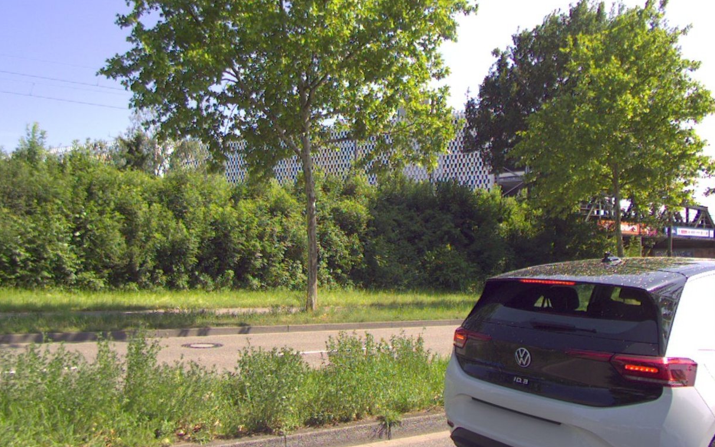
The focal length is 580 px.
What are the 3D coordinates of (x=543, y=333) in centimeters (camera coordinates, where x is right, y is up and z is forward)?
(101, -58, 325)

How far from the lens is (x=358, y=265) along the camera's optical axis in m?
29.8

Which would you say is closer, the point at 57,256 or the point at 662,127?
the point at 57,256

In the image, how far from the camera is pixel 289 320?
527 inches

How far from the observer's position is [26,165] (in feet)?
88.3

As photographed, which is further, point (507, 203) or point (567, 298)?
point (507, 203)

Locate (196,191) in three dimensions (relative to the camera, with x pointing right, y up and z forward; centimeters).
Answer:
(-809, 155, 2866)

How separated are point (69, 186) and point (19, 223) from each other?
12.2 feet

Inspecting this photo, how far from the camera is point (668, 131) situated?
23.5 meters

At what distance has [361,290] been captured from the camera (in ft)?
83.8

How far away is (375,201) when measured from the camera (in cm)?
3744

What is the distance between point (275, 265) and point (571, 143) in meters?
13.3

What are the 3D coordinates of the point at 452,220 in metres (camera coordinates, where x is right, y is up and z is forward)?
(6.51, 0.16, 40.98)

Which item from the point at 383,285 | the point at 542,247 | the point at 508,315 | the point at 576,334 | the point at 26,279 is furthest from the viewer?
the point at 542,247

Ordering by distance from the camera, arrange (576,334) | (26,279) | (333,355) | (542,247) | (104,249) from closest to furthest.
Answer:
(576,334) → (333,355) → (26,279) → (104,249) → (542,247)

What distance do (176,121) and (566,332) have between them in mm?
14091

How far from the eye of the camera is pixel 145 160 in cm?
6130

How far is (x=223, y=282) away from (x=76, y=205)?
7441 millimetres

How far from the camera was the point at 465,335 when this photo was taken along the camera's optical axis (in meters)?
3.77

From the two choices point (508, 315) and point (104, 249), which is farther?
point (104, 249)

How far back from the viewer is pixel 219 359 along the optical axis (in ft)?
28.0

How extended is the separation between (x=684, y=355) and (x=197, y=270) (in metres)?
23.1

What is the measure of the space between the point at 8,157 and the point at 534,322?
28.8 meters
